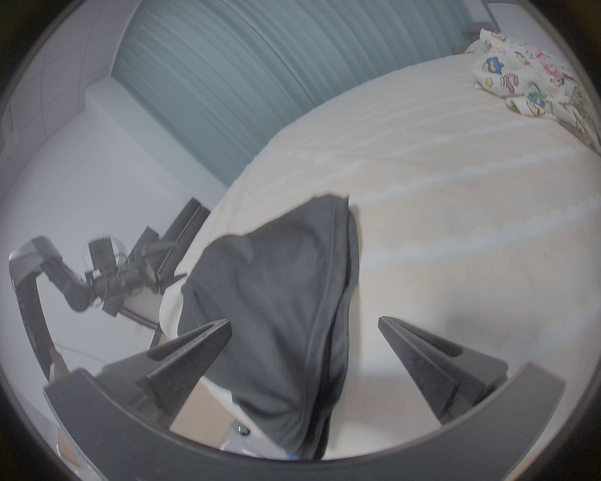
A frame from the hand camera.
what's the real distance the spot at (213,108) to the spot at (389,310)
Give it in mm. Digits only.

2113

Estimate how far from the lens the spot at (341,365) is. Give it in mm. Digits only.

85

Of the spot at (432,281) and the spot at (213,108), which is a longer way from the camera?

spot at (213,108)

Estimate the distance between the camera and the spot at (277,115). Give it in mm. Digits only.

1317

